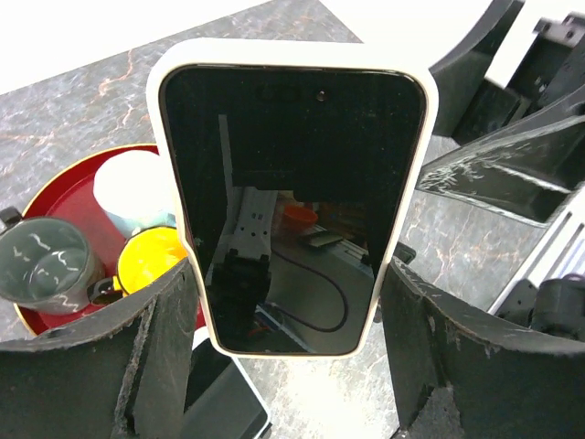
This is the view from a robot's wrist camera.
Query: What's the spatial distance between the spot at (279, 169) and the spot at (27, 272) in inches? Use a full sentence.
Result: The vector from the spot at (279, 169) to the spot at (27, 272) has a length of 15.8 inches.
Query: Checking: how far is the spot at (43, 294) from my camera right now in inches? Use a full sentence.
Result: From the viewpoint of this photo, the spot at (43, 294) is 15.7 inches away.
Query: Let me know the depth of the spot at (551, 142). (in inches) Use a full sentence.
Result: The spot at (551, 142) has a depth from the camera of 7.1 inches.
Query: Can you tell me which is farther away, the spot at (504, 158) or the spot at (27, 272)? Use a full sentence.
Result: Of the spot at (504, 158) and the spot at (27, 272), the camera is farther from the spot at (27, 272).
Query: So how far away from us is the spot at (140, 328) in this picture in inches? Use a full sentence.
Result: The camera depth at the spot at (140, 328) is 3.3 inches.
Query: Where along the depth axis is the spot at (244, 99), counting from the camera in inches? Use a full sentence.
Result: Relative to the camera, the spot at (244, 99) sits at a depth of 3.6 inches.
